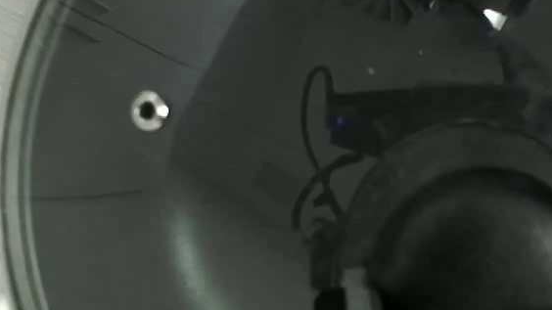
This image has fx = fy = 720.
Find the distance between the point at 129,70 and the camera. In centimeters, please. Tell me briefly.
In camera coordinates, the point at 129,70 has a depth of 21.6 centimeters.
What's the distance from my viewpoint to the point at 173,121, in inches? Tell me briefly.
Relative to the camera, the point at 173,121 sits at a depth of 8.5 inches.
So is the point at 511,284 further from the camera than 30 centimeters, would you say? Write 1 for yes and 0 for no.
0
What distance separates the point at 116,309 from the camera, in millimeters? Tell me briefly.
Measured from the camera, the point at 116,309 is 218 millimeters away.
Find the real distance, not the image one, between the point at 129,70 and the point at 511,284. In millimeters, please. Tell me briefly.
Measured point to point, the point at 129,70 and the point at 511,284 are 125 millimeters apart.
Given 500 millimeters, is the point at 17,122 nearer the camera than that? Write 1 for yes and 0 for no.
1
